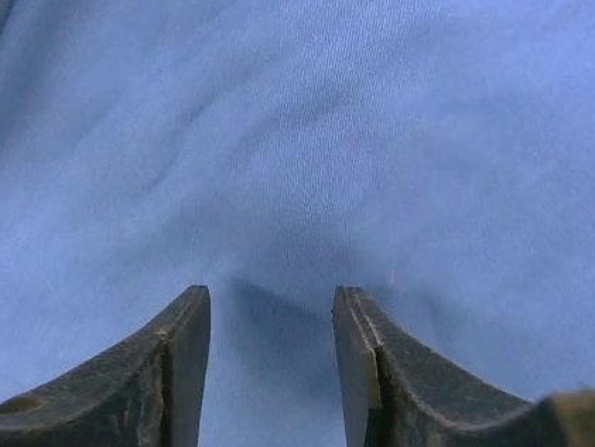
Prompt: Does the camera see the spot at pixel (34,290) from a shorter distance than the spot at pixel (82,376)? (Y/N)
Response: N

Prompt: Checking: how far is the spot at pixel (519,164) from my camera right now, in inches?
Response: 5.9

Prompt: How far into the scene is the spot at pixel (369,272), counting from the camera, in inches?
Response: 6.2

